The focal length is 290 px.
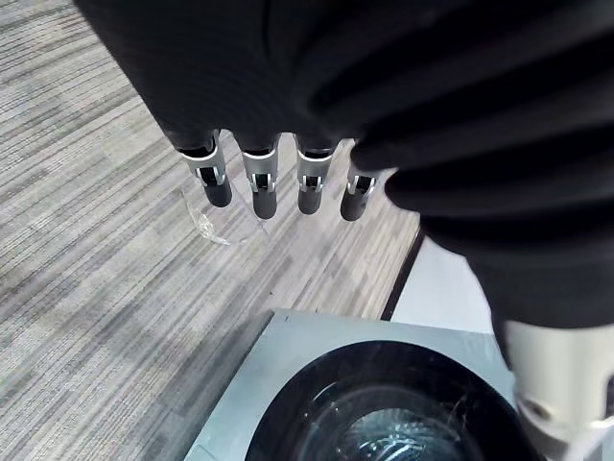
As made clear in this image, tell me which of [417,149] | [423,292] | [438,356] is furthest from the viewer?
[423,292]

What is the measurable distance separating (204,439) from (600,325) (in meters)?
0.680

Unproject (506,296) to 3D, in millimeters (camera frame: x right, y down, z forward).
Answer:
(52, 15, 79)

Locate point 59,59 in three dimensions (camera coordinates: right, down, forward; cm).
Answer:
(-43.5, -30.8, 48.9)

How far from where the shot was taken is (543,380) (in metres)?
0.131

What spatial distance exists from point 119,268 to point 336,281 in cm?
62.8

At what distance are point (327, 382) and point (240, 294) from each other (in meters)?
0.319

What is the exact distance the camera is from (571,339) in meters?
0.112

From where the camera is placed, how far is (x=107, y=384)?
0.524 metres

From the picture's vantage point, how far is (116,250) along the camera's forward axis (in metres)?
0.541

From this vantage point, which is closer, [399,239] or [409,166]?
[409,166]

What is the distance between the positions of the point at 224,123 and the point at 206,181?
0.229 ft

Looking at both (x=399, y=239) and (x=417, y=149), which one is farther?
(x=399, y=239)

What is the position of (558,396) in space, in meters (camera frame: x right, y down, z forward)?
(0.112, 0.072, 0.133)

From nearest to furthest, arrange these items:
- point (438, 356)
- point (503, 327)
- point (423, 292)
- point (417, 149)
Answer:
point (417, 149)
point (503, 327)
point (438, 356)
point (423, 292)

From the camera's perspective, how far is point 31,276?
18.07 inches

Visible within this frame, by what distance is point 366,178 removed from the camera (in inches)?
5.52

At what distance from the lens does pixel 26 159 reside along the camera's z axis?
45.9cm

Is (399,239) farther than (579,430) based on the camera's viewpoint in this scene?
Yes

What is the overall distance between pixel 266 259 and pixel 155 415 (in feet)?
1.321

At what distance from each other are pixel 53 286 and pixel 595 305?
0.647 metres

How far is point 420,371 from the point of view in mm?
465

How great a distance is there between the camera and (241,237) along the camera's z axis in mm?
731
